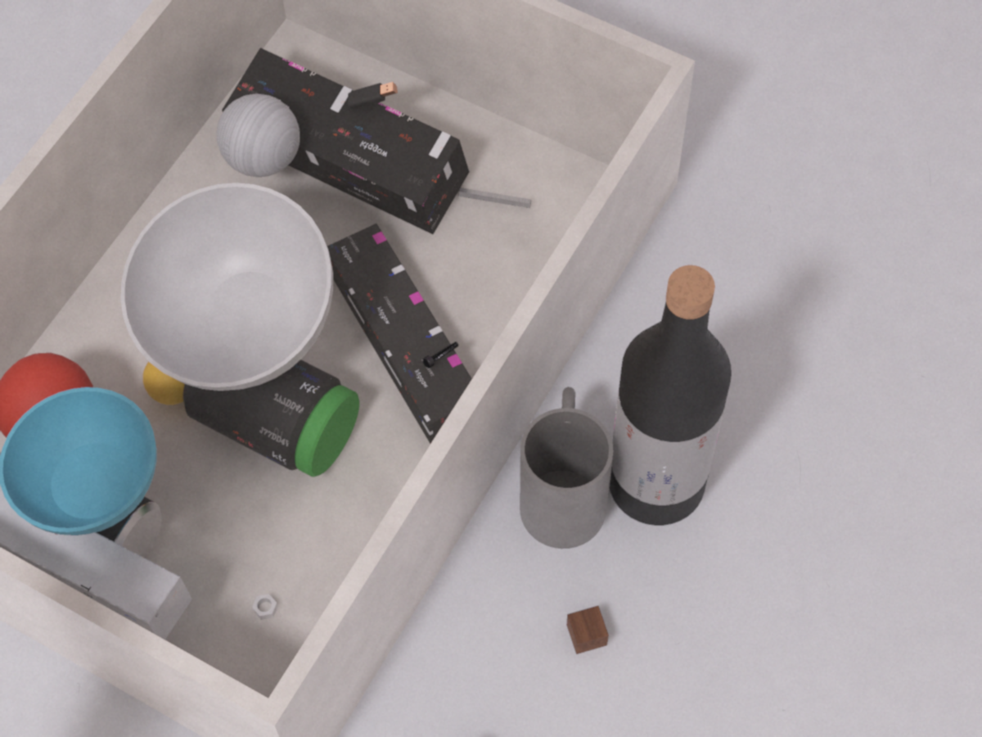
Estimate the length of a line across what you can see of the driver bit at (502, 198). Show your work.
Real size ≈ 6.2 cm
Edge pixels: (459, 191), (531, 204)
Size in the image = sqrt((531 - 459)^2 + (204 - 191)^2) = 73 px
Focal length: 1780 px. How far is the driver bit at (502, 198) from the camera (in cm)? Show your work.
Depth = focal length * real size / size in the image = 1780 * 6.2 / 73 = 151.2 cm
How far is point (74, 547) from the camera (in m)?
1.259
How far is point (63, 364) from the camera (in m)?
1.314
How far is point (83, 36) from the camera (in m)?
1.603
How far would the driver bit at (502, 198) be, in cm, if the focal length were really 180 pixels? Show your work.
Depth = focal length * real size / size in the image = 180 * 6.2 / 73 = 15.3 cm
